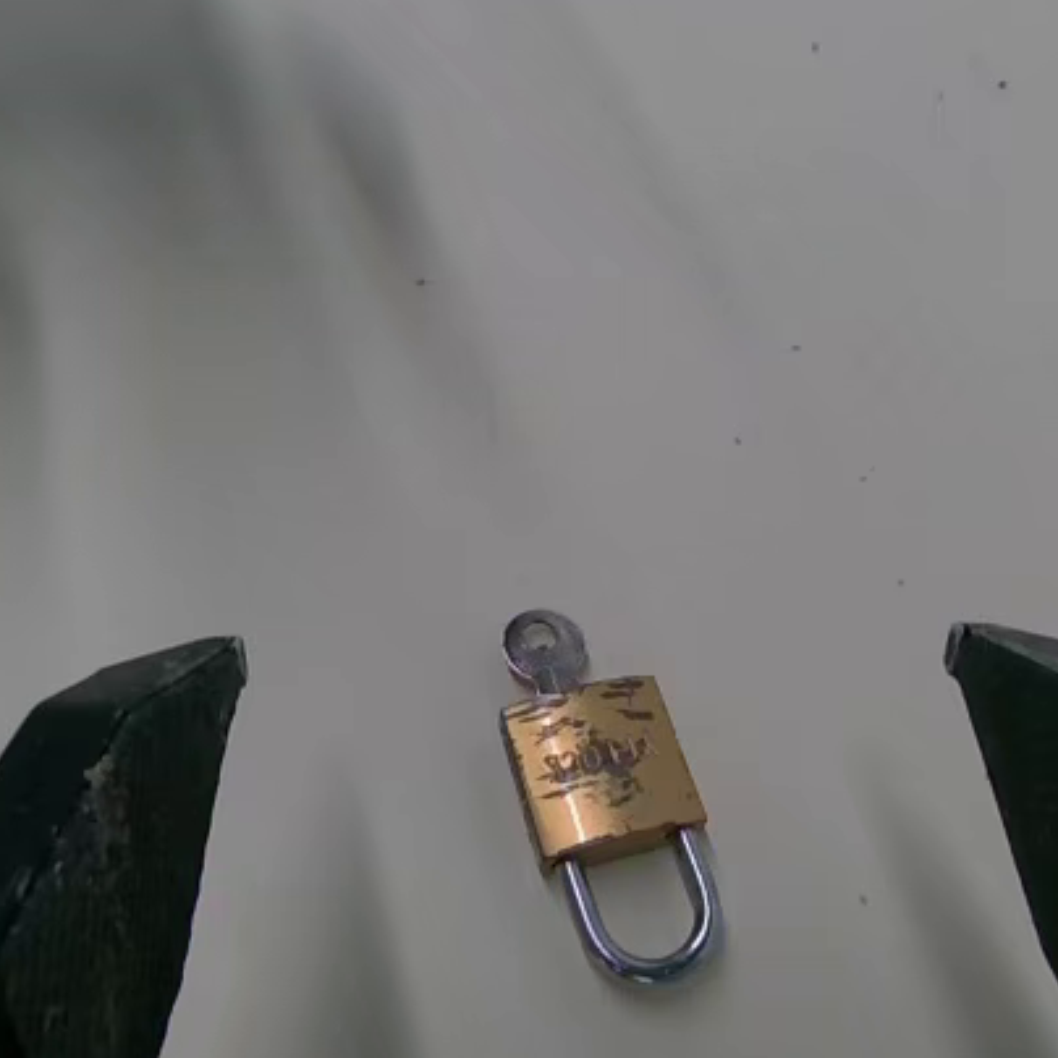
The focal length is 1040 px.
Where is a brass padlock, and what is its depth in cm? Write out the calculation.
Location: (598, 760)
Edge pixels: (539, 610), (676, 976)
Span in pixels = sqrt((676 - 539)^2 + (976 - 610)^2) = 391 px
Actual span ≈ 6.0 cm
Depth = focal length * actual span / span in pixels = 1040 * 6.0 / 391 = 16.0 cm
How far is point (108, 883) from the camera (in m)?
0.07
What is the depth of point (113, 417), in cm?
19.0
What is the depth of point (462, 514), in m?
0.18
